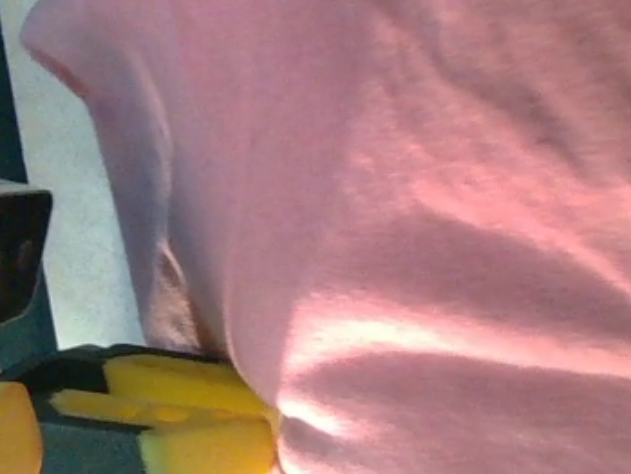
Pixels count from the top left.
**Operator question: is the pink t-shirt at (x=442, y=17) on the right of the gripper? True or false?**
True

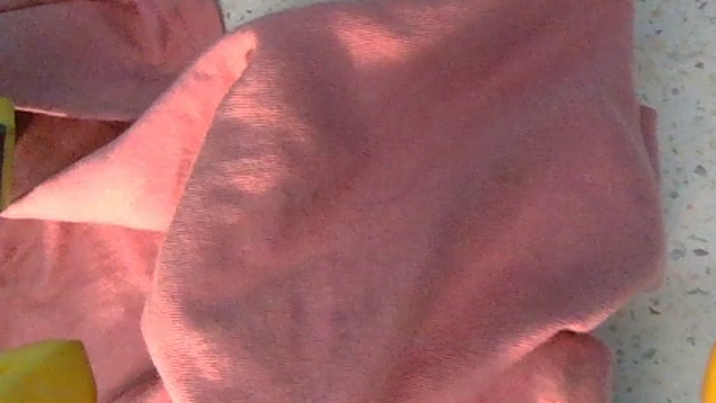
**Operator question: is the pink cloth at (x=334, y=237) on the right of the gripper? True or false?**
False

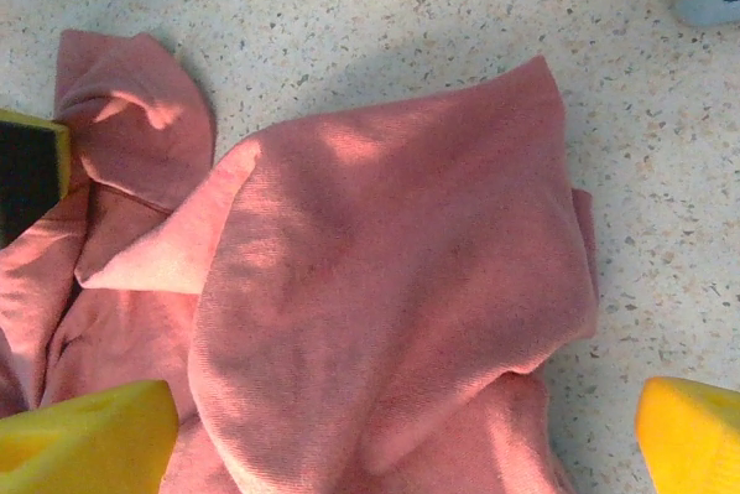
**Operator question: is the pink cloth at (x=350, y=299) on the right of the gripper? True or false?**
False

